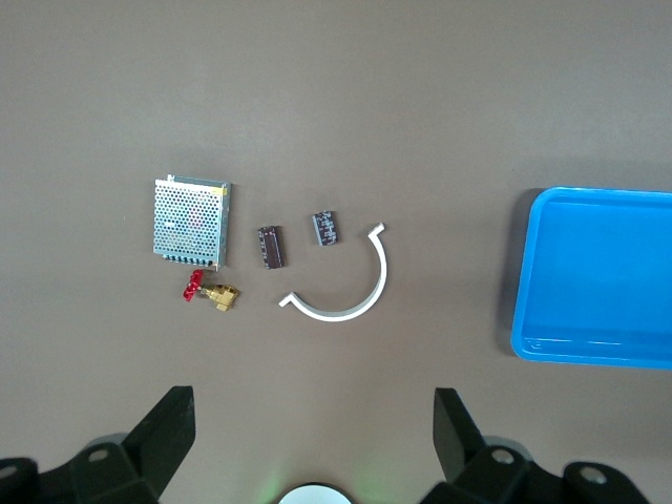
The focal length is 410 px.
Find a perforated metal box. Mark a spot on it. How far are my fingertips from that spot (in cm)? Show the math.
Where the fingertips would meet: at (313, 410), depth ≈ 16.4 cm
Perforated metal box: at (190, 205), depth ≈ 58.4 cm
Ahead = object depth - fingertip depth = 58.4 - 16.4 = 42.0 cm
Right of the fingertips ≈ -20.4 cm
Down from the fingertips ≈ -13.6 cm
Total distance = √(ahead² + right² + down²) = √(42.0² + (-20.4)² + (-13.6)²) = 48.6 cm
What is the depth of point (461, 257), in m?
0.621
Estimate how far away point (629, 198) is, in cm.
56.6
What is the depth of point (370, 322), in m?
0.650
